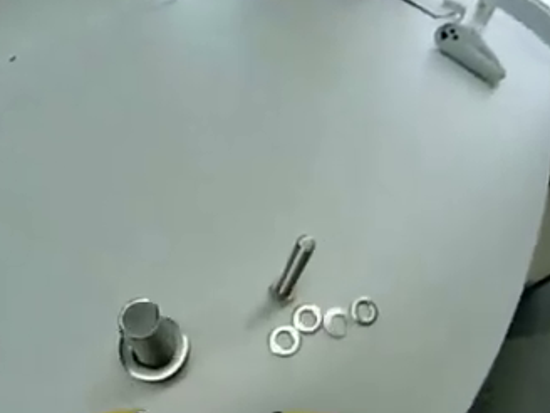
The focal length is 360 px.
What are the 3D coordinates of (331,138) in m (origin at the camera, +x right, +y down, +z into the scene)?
(0.052, -0.062, 0.320)

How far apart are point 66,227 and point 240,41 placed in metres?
0.312

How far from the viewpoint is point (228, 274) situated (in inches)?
8.73

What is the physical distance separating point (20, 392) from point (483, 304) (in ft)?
1.103

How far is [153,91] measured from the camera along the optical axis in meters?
0.324

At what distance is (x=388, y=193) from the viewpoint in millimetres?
292

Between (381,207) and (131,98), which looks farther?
(131,98)

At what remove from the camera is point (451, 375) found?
0.679 feet

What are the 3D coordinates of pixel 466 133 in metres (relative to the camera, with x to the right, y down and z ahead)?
(0.240, -0.095, 0.388)

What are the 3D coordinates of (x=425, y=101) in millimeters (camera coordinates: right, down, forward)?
(191, -134, 406)

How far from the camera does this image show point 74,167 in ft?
0.830

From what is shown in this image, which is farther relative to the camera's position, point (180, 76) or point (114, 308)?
point (180, 76)

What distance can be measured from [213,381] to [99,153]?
200 millimetres

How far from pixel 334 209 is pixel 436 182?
123mm

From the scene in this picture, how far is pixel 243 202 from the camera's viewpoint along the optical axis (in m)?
0.258

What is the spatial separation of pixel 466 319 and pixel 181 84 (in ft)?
1.079

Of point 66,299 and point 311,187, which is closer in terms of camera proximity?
point 66,299

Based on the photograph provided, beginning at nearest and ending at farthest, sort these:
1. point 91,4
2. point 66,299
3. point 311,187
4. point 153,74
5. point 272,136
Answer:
point 66,299, point 311,187, point 272,136, point 153,74, point 91,4

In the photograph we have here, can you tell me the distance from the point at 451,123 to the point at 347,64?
14.5 cm

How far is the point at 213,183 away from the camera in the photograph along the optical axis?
264 mm

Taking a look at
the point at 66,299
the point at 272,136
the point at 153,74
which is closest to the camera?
the point at 66,299

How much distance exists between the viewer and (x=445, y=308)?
237 mm

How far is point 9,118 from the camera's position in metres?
0.280
